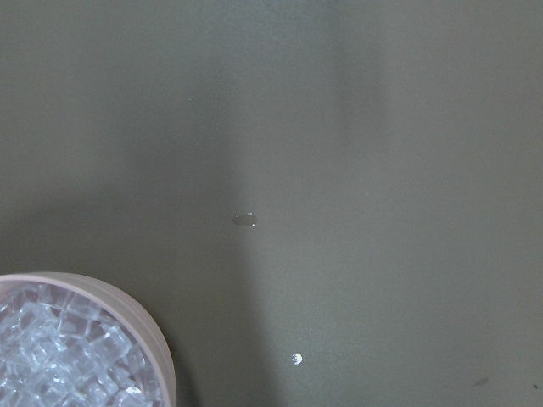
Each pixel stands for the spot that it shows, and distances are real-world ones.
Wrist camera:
the spot at 149,317 / the spot at 180,175 distance - 122 mm
distant one of the spot at 25,94, the spot at 85,365 - The spot at 25,94
direct distance the spot at 12,122–the spot at 85,365 - 223 mm
